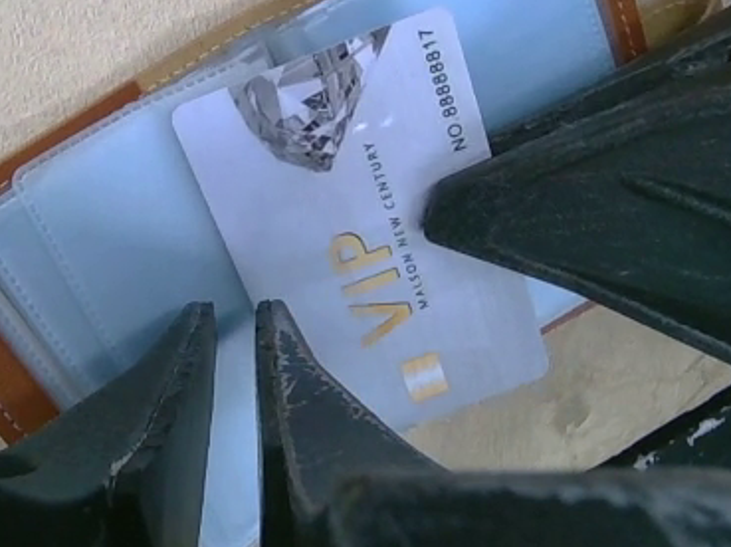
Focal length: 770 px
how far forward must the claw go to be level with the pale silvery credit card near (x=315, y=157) 20mm.
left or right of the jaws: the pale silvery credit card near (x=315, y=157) Right.
